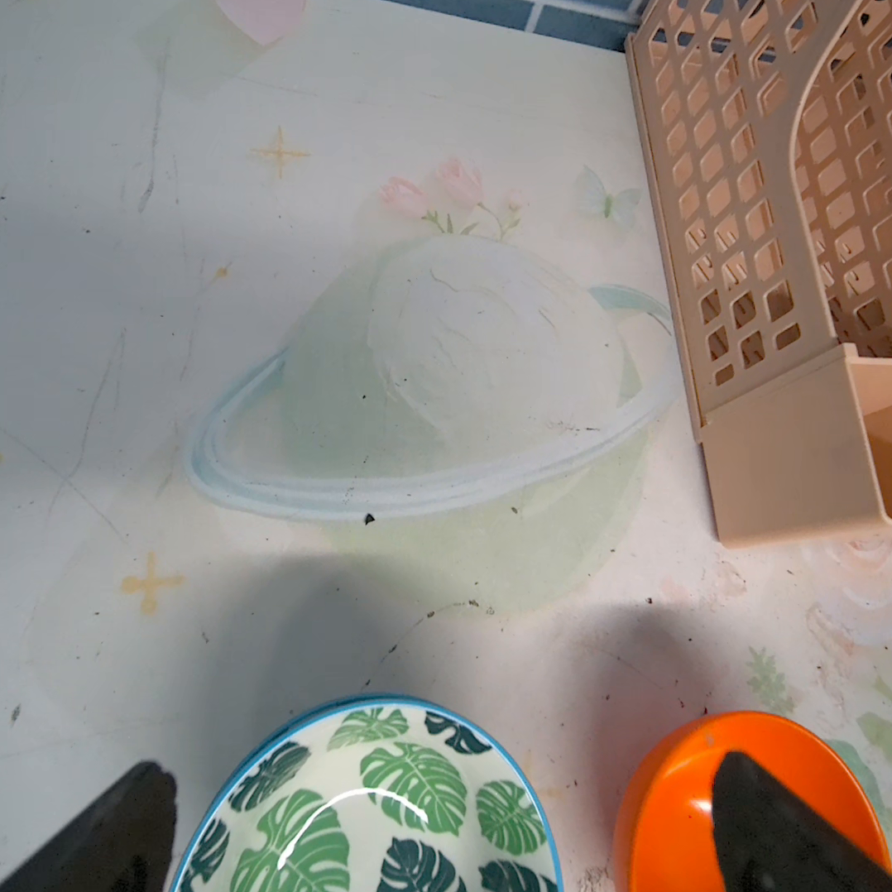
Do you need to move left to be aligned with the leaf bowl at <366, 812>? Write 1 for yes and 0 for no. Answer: 1
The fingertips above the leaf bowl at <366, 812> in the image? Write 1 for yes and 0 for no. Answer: 1.
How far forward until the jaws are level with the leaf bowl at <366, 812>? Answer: 6.7 centimetres.
